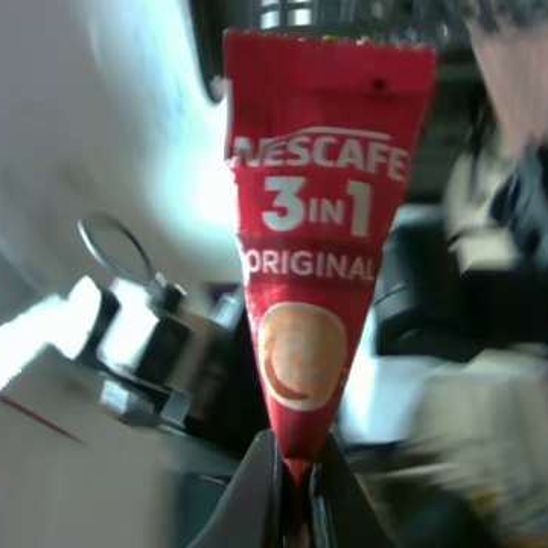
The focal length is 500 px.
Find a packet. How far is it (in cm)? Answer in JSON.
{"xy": [329, 98], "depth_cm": 7.8}
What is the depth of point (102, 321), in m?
0.312
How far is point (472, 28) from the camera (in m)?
0.326
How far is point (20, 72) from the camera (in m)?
2.399
